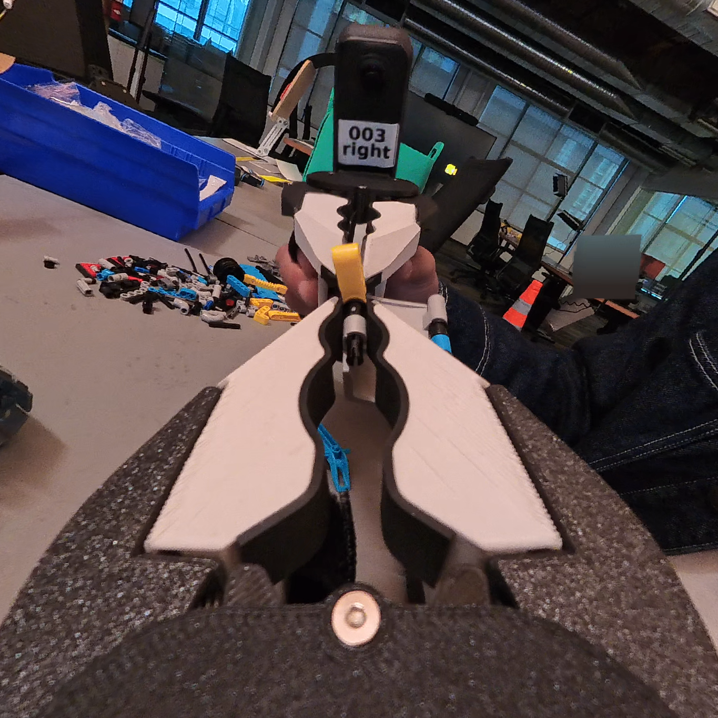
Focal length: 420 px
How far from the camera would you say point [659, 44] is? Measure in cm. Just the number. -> 395.1
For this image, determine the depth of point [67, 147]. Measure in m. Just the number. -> 0.475
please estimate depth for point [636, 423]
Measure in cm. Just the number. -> 33.5
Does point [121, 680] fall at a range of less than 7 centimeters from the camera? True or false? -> true
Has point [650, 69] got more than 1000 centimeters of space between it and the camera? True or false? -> false
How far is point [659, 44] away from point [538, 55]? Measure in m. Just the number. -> 1.196
